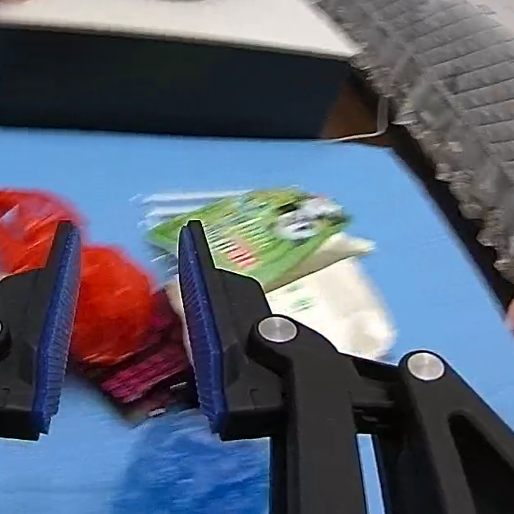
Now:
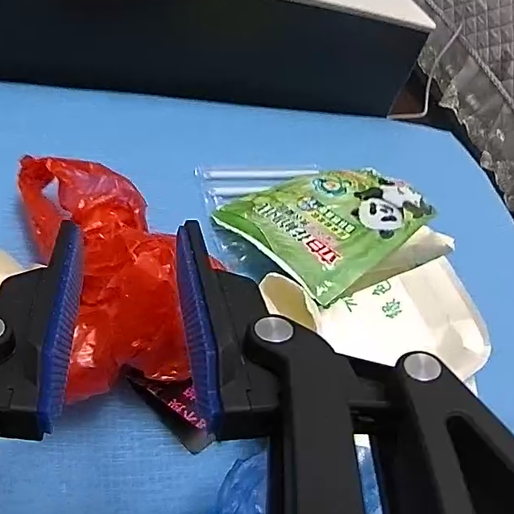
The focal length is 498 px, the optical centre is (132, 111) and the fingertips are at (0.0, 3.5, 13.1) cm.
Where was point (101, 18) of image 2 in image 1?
[49, 68]
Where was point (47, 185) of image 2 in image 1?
[8, 211]
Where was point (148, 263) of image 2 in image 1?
[101, 272]
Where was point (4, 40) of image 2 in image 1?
out of view
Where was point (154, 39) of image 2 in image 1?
[96, 83]
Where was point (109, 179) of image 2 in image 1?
[55, 205]
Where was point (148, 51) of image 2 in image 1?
[92, 95]
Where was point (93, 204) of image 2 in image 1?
[39, 225]
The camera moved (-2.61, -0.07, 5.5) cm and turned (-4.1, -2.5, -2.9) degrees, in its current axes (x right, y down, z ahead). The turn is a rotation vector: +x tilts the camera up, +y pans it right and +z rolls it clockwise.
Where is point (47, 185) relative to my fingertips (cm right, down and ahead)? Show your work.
In image 1: (8, 211)
Lens distortion: too large to triangulate
Depth by eye ~ 27.0 cm
Right of the camera = (x - centre x) * depth / focal length = (47 - 132) * 27.0 / 498 = -4.6 cm
Down from the camera = (y - centre y) * depth / focal length = (185 - 111) * 27.0 / 498 = 4.0 cm
From the fingertips = (right, down, depth) - fingertips = (-4.6, 4.0, 27.0) - (0.0, 3.5, 13.1) = (-4.6, 0.5, 13.9) cm
If I closed now, would that point be between the fingertips? no
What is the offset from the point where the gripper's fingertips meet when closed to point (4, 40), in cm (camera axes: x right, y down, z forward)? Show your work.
In image 1: out of view, so can't triangulate
Depth by eye ~ 35.6 cm
Right of the camera ~ -9.4 cm
Down from the camera ~ -5.2 cm
From the fingertips = (right, down, depth) - fingertips = (-9.4, -5.2, 35.6) - (0.0, 3.5, 13.1) = (-9.4, -8.7, 22.5) cm
If I closed now, would that point be between the fingertips? no
